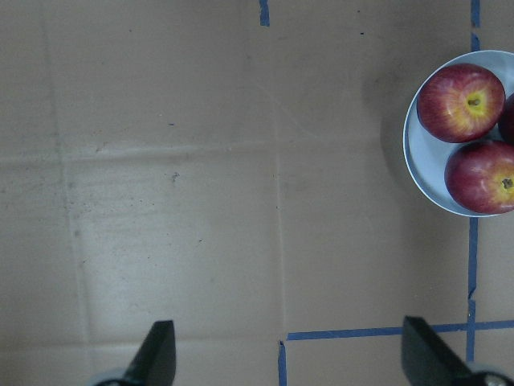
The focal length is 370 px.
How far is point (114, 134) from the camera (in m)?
0.43
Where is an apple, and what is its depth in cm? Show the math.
Location: (461, 100)
Endpoints: (433, 74), (489, 130)
Apparent span = √((489 − 433)² + (130 − 74)²) = 79 px
Real span ≈ 7.7 cm
Depth = focal length × real span / apparent span = 370 × 7.7 / 79 = 36.1 cm
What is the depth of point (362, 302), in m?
0.46
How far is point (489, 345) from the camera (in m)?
0.47
